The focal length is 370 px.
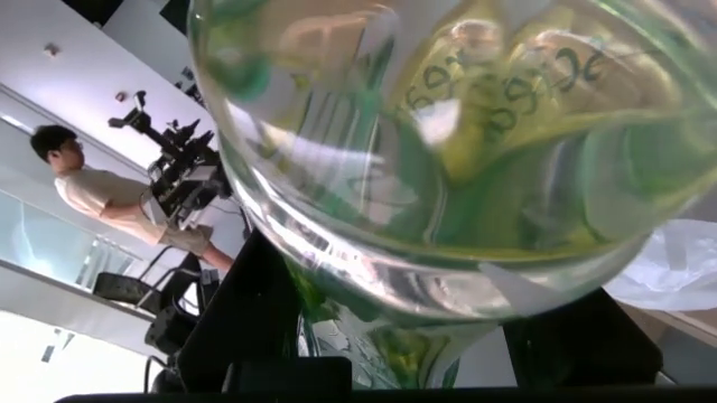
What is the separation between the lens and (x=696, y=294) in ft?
1.233

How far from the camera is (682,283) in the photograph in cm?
37.3

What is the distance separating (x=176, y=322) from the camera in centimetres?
47.0
